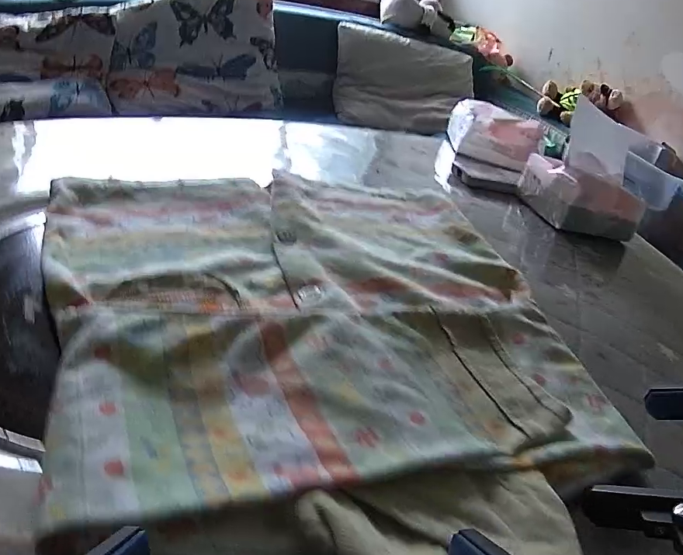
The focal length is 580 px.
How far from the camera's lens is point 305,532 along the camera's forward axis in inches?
7.18

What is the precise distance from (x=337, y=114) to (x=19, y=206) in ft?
5.898

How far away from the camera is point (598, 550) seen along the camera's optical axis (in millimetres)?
223

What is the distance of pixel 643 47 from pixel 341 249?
6.931 ft

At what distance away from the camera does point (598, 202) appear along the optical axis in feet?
1.872

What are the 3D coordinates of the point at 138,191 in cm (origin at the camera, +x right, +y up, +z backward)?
(-15.1, 7.0, -41.9)

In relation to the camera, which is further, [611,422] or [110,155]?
[110,155]

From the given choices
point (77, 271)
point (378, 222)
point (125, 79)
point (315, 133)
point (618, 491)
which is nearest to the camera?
point (618, 491)

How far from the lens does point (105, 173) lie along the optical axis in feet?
1.468

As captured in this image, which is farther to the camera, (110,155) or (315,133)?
(315,133)

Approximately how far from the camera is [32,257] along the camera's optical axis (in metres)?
0.326

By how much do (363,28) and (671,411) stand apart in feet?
6.942

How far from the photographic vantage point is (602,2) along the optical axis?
2040mm

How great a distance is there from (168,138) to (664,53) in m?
2.009

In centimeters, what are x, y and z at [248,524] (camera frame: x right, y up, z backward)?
(-3.2, -8.4, -18.4)

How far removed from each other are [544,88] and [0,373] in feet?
7.843

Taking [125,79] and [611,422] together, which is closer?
[611,422]

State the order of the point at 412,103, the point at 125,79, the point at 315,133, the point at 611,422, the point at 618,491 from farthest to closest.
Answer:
the point at 412,103 > the point at 125,79 > the point at 315,133 > the point at 611,422 > the point at 618,491

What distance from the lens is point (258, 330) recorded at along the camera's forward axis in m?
0.274

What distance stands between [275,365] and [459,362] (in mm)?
100

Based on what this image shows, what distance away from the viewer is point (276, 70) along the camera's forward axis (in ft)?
6.726

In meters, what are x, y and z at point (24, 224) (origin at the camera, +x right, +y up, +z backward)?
(-0.215, 0.045, -0.356)

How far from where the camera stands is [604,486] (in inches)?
9.13
